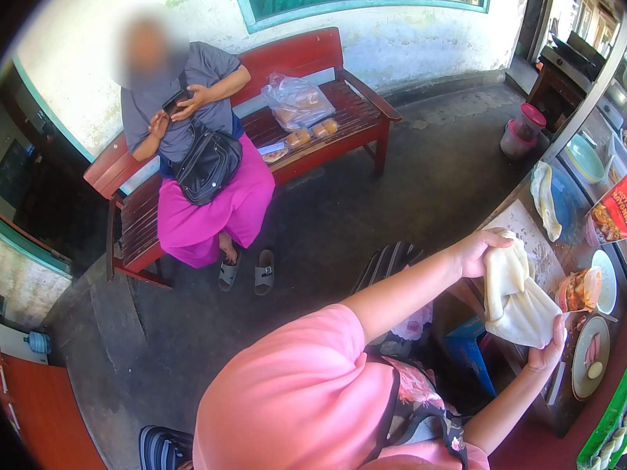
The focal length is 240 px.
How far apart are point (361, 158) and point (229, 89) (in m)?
0.897

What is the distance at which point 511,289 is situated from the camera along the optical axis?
0.313m

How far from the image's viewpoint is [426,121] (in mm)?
1448

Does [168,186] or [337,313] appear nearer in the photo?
[337,313]

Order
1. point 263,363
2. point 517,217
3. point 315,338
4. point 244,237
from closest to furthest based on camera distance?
point 263,363 → point 315,338 → point 517,217 → point 244,237

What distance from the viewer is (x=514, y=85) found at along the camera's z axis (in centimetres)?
147.6

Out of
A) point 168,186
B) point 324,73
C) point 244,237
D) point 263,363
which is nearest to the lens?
point 263,363

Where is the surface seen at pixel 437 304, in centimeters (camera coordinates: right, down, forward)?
(49.9, 28.4, 85.7)

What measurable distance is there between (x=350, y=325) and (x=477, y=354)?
1.760ft

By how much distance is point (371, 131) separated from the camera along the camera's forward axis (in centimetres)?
99.4

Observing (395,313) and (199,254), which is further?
(199,254)

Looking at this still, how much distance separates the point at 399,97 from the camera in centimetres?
144.7

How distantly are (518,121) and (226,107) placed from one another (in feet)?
5.566

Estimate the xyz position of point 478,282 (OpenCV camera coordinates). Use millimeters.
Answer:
(291, 85, 350)

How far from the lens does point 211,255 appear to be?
99.6cm

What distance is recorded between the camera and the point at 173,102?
21.51 inches

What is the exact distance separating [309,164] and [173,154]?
1.865ft

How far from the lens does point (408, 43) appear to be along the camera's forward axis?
112.6cm

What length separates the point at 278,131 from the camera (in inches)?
41.31

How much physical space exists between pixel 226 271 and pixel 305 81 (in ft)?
3.285

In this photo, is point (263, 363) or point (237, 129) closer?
point (263, 363)

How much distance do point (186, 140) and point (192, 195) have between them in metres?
0.201

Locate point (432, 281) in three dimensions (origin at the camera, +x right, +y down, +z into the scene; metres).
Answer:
(0.188, 0.074, 0.345)
